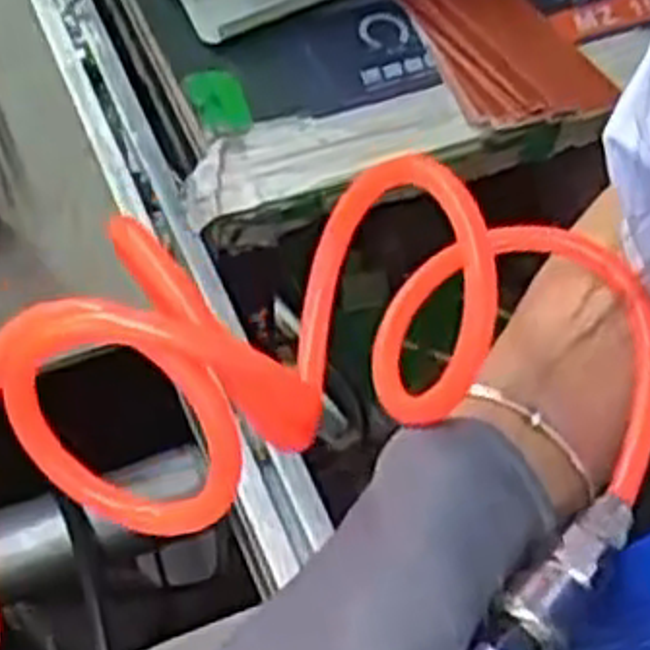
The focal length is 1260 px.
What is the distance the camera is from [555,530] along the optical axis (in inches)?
14.60

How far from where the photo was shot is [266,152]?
0.764 meters

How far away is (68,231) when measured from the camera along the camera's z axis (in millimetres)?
794

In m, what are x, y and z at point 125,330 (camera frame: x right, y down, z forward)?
(-0.048, 0.001, 0.303)

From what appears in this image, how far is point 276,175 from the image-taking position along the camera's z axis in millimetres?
762

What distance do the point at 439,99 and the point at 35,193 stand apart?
0.262 metres

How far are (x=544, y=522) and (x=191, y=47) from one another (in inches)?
20.33

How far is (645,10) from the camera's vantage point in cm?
86.3

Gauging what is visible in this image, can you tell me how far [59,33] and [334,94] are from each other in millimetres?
205

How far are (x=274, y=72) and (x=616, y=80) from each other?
0.766 ft

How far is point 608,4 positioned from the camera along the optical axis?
861mm

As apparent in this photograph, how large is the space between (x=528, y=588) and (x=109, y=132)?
1.783 ft

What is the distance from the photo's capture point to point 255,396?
1.063ft

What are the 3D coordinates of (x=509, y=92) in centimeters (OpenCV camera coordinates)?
(12.0, -15.2, 81.6)

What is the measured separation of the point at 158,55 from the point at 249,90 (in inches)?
2.71

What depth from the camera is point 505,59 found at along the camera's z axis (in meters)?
0.835

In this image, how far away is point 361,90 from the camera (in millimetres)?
802

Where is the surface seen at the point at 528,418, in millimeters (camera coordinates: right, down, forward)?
(60, 27, 371)
